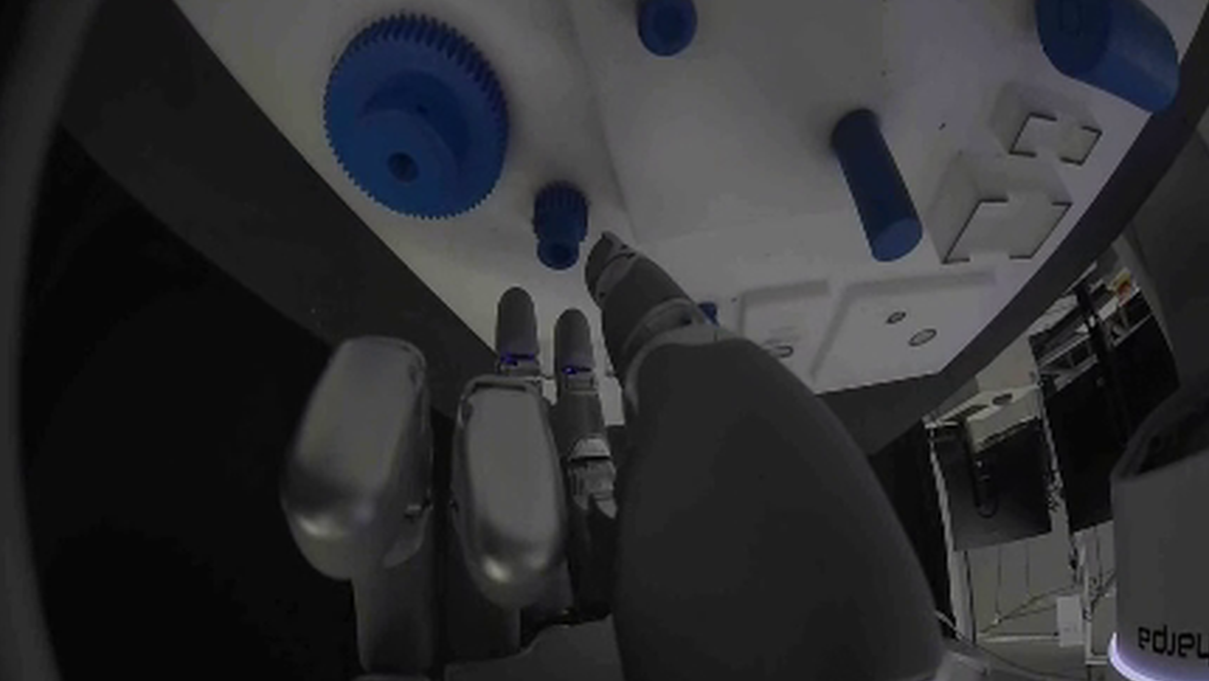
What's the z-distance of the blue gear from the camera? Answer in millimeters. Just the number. 84
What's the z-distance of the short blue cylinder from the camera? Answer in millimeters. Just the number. 90
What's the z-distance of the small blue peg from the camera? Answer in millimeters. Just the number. 128
